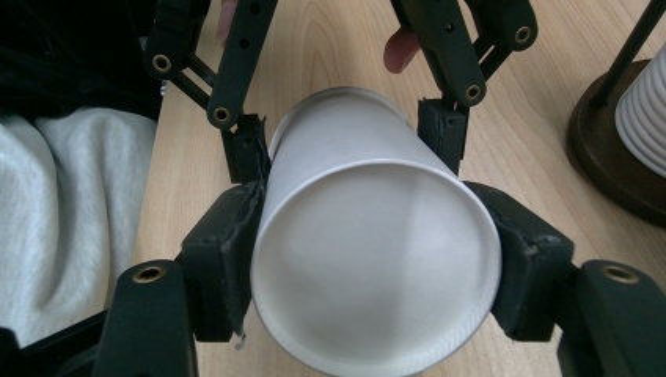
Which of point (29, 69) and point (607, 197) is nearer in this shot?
point (607, 197)

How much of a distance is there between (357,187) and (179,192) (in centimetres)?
18.7

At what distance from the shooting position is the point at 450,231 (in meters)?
0.069

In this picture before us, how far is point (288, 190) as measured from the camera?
0.218ft

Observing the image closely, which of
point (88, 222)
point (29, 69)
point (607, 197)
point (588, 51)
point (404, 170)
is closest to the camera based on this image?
point (404, 170)

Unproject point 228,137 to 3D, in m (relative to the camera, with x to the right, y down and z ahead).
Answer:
(-0.036, -0.018, 0.119)

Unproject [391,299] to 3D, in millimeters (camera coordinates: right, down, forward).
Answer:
(13, 24, 73)

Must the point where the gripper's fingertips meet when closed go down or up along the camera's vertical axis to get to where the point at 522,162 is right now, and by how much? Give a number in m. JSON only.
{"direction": "up", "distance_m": 0.021}

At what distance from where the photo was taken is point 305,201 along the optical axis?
0.066m

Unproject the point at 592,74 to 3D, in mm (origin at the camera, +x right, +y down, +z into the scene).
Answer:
(162, -71, 211)

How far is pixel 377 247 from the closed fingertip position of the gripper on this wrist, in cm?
4.3

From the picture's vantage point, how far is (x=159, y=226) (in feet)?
0.691

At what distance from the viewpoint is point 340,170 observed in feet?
0.209

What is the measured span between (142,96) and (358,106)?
260 mm

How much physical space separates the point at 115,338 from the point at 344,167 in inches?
1.79

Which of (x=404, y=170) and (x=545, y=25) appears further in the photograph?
(x=545, y=25)

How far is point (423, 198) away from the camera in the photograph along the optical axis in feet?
0.219

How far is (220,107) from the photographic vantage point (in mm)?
108

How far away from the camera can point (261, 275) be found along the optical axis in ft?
0.231

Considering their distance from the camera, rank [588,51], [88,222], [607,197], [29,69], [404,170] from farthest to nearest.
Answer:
1. [29,69]
2. [588,51]
3. [88,222]
4. [607,197]
5. [404,170]

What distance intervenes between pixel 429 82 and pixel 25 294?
256 mm

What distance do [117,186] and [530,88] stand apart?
0.276 metres

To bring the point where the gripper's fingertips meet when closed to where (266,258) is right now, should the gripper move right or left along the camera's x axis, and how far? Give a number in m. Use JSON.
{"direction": "left", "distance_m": 0.022}

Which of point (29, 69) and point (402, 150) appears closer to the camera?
point (402, 150)

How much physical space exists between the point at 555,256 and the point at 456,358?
10.7 centimetres

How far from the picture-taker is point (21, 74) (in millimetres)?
241

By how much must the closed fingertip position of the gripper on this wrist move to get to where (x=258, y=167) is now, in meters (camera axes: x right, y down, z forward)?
(-0.034, -0.014, 0.005)
